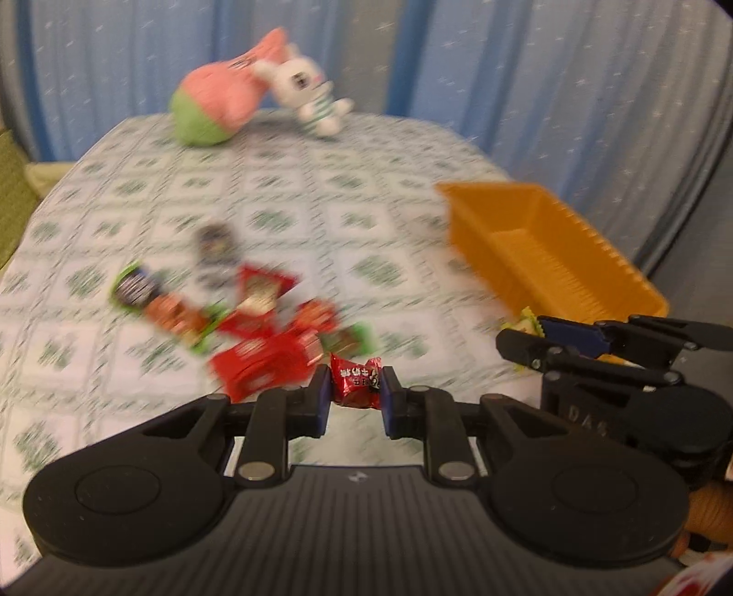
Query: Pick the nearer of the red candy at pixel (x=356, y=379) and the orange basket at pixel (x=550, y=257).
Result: the red candy
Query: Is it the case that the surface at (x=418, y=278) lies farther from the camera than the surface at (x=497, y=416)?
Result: yes
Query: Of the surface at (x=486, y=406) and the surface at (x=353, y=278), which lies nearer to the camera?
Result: the surface at (x=486, y=406)
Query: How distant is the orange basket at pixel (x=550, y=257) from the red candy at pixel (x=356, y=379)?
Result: about 39.0 centimeters
